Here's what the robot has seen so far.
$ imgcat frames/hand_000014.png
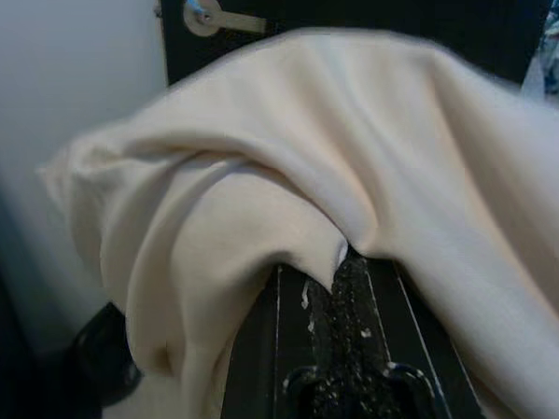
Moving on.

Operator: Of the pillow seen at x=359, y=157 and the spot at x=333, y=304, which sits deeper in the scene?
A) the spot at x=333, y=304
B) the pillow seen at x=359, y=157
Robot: B
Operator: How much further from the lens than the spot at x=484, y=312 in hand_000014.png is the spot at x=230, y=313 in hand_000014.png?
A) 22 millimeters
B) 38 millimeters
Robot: A
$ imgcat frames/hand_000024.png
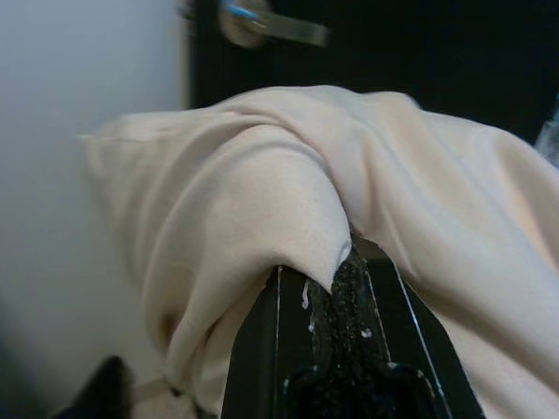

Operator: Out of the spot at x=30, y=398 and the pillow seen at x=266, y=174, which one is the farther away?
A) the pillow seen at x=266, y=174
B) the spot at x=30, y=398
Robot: B
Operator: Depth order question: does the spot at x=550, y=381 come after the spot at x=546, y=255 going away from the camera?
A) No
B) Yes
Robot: A
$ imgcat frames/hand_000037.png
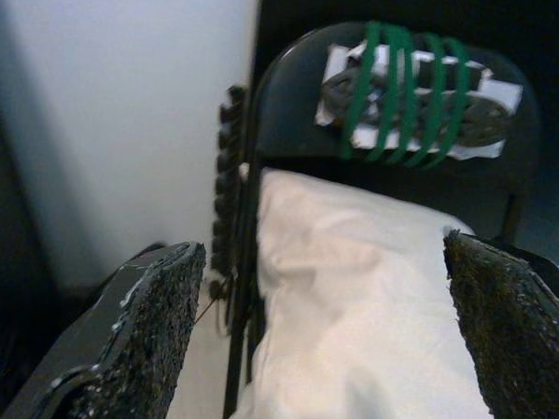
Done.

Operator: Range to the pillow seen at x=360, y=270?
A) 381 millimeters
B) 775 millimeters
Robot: A
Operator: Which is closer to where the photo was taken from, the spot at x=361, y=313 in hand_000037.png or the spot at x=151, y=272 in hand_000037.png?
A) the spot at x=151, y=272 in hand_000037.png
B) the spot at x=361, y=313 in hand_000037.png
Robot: A
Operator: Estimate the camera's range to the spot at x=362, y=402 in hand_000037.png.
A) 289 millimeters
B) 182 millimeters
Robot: A
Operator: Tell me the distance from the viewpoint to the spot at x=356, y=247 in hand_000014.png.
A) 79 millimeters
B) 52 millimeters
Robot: A
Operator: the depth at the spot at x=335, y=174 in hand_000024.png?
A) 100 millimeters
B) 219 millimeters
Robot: A
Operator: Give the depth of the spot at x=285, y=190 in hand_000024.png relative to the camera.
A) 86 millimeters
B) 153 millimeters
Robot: A
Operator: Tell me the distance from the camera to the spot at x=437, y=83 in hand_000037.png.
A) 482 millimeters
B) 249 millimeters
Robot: A
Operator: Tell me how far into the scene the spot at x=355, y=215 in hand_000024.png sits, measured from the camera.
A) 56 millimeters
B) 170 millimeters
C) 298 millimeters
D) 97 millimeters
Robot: D
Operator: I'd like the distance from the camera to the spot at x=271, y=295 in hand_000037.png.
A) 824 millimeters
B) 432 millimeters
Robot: B
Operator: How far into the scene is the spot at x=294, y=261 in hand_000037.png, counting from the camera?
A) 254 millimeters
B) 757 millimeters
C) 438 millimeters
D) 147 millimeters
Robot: C
